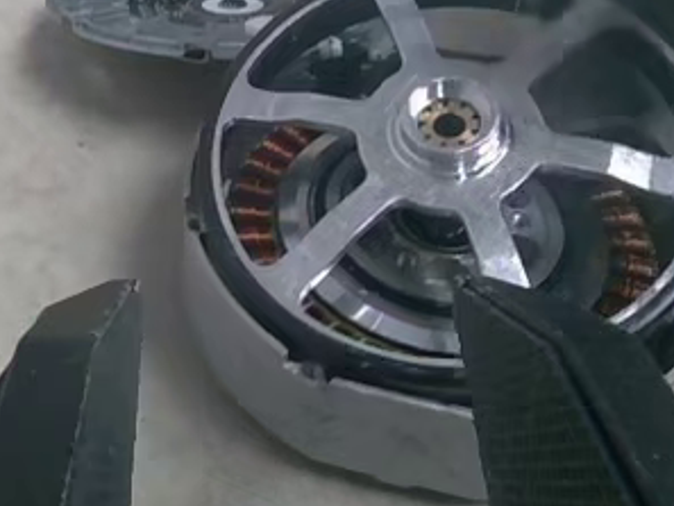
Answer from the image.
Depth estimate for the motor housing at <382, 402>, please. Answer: 12.3 cm
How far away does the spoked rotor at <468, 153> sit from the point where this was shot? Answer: 13.9 cm
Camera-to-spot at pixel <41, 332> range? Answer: 8.3 cm
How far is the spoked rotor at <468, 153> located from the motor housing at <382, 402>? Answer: 4.1 cm
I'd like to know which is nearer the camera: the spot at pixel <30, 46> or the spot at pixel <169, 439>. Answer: the spot at pixel <169, 439>
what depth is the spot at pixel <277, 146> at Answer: 14.7 cm
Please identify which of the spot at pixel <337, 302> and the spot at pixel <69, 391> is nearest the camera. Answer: the spot at pixel <69, 391>
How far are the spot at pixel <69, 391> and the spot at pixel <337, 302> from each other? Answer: 6.3 cm
